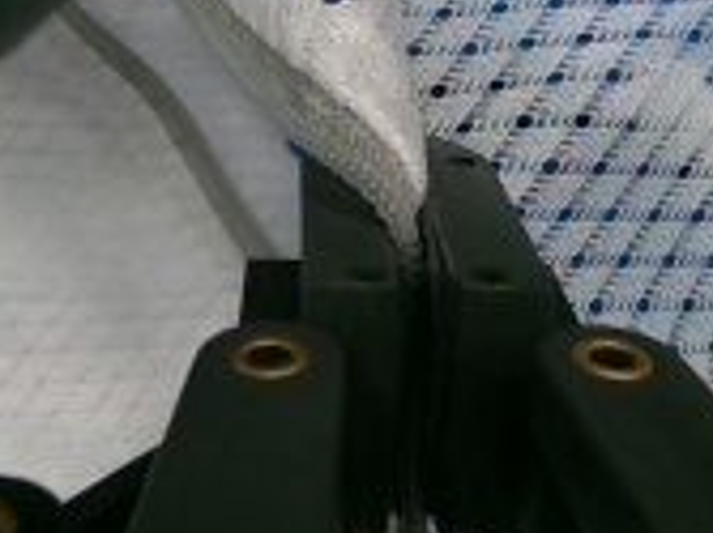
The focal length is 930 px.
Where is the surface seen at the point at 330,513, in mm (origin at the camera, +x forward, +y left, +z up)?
(58, 2, -15)

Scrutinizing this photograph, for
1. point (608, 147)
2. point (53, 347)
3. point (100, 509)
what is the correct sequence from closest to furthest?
1. point (100, 509)
2. point (608, 147)
3. point (53, 347)

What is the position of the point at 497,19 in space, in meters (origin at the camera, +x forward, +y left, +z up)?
(0.156, -0.024, 0.042)

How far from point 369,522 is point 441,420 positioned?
0.42 inches

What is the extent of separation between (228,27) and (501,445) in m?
0.062

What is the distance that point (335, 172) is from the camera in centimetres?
10.1

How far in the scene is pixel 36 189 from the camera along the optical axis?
0.198 meters

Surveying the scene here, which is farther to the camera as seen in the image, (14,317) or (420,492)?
(14,317)

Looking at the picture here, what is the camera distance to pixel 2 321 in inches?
7.33

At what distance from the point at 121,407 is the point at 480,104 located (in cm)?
9.0

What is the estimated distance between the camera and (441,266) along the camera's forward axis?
8.4 centimetres

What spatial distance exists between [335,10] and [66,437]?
11.2 centimetres

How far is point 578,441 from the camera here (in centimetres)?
6.6

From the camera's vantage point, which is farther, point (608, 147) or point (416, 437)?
point (608, 147)

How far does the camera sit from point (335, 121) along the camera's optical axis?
3.81 inches

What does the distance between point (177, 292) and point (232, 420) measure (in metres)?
0.131

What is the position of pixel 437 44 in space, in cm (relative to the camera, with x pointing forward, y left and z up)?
(15.5, -1.4, 3.7)

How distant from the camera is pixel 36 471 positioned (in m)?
0.175

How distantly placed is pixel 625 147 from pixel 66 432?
0.116m

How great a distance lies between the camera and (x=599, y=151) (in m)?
0.163

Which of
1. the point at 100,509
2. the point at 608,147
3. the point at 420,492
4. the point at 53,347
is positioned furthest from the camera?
the point at 53,347

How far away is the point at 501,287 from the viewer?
0.079 m

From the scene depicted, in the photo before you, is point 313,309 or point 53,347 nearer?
point 313,309
